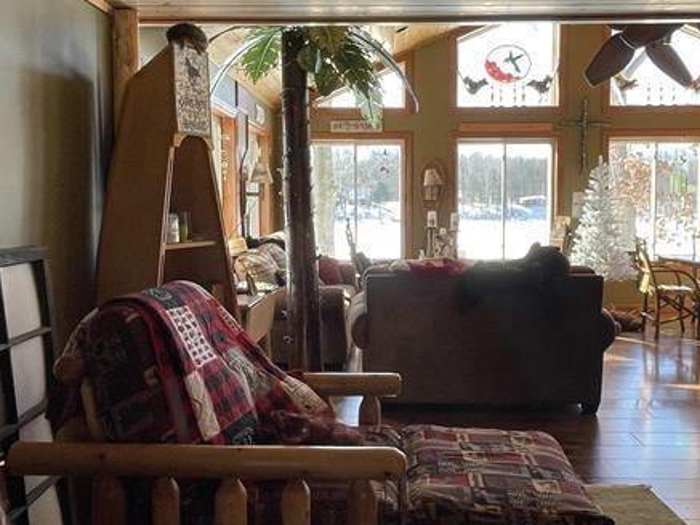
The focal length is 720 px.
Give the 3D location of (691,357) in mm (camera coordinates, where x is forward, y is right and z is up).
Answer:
(5829, 2772, -773)

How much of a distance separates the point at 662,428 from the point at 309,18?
285 cm

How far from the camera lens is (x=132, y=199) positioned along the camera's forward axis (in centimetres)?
275

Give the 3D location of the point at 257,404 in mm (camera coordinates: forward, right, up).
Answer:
(2270, -287, -439)

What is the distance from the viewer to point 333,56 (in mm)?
4189

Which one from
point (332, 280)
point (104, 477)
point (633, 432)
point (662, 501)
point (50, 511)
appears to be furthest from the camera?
point (332, 280)

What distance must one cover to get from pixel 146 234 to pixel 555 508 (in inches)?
67.6

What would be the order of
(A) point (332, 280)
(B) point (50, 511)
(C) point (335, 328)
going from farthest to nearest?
(A) point (332, 280) → (C) point (335, 328) → (B) point (50, 511)

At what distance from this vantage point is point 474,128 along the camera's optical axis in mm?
9179

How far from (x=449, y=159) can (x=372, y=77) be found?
501cm

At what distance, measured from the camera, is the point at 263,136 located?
8.46 meters

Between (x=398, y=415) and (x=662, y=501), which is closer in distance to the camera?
(x=662, y=501)

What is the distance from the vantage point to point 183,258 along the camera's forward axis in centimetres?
329

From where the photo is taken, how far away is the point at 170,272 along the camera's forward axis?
3.29 m

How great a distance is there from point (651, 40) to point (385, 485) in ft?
10.9

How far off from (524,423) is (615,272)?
518 centimetres

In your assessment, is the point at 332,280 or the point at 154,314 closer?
the point at 154,314

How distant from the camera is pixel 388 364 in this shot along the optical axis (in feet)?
14.1

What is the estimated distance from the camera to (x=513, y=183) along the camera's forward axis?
30.5 ft

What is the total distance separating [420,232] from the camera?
941 centimetres

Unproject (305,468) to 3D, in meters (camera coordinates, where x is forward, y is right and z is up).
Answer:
(1.72, -0.10, -0.48)

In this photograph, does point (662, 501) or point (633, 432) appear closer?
point (662, 501)

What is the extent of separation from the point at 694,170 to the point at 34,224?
863cm
